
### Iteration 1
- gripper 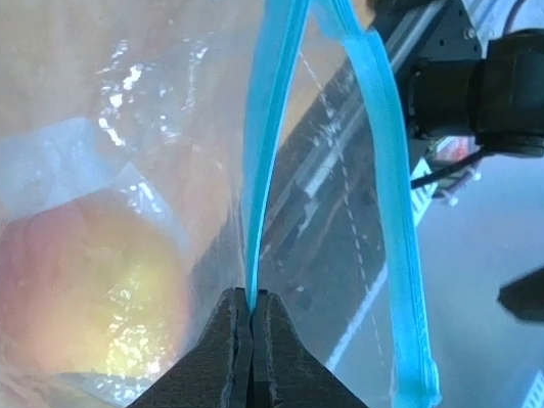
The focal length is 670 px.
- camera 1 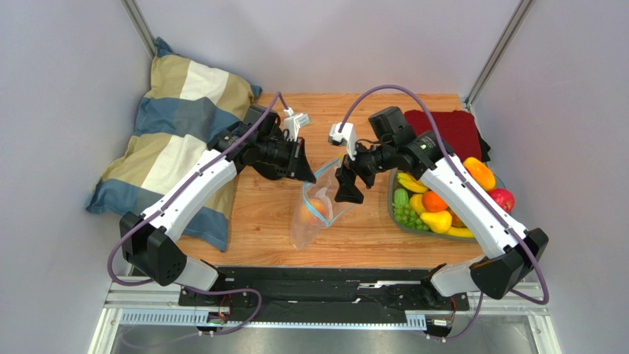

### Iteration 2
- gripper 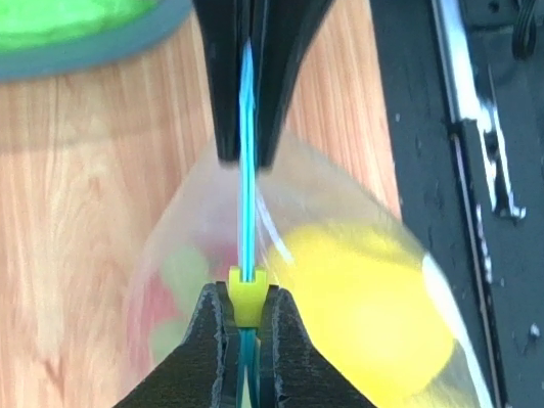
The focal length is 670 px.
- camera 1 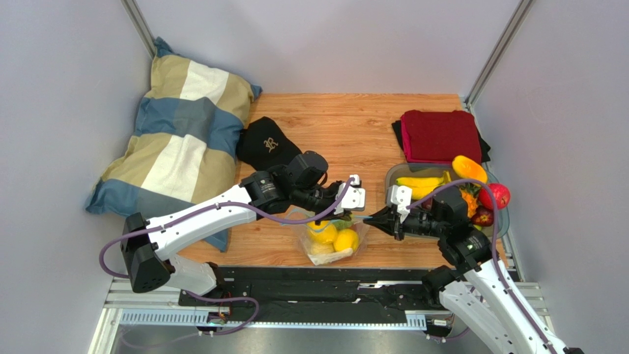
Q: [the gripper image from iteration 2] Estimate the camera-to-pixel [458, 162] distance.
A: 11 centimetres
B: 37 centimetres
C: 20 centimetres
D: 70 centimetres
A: B
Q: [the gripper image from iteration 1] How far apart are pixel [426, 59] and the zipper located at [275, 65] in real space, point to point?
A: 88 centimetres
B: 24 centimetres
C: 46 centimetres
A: C
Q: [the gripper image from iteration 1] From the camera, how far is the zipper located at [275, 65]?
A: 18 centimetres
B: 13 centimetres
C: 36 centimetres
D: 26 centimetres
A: B
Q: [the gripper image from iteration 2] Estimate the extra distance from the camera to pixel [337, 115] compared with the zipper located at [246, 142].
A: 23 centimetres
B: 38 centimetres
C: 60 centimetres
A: A
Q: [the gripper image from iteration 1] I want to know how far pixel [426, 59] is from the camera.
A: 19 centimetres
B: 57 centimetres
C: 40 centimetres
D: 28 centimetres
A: B
